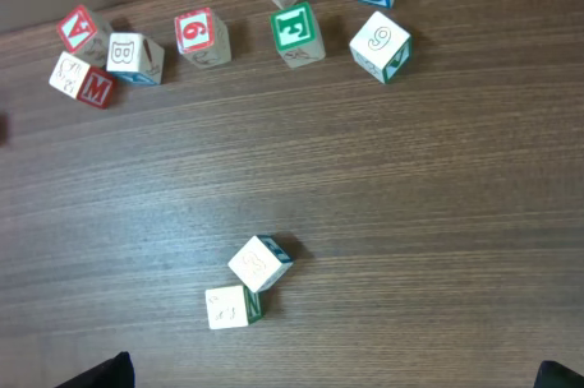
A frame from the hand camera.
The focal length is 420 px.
Q1. Which half of the photo would you search to find the pale cube near <137, 52>, right or left?
(A) left
(B) right
A1. (A) left

Q2. From the camera's view, which side of the green-and-white cube near <233, 304> should I push, right or left, to slide it away from the pale cube near <137, 52>?
(A) right
(B) left
A2. (B) left

